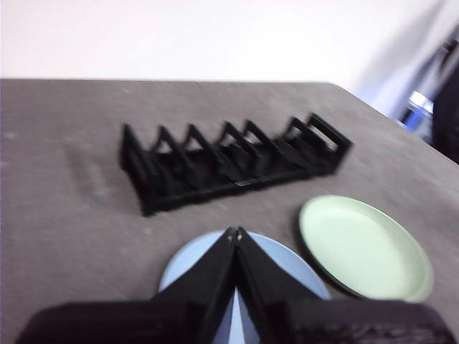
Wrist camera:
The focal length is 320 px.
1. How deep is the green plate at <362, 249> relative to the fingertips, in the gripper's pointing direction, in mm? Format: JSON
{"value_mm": 318}
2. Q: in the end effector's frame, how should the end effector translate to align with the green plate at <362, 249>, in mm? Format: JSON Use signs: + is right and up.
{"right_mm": 197, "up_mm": -217}
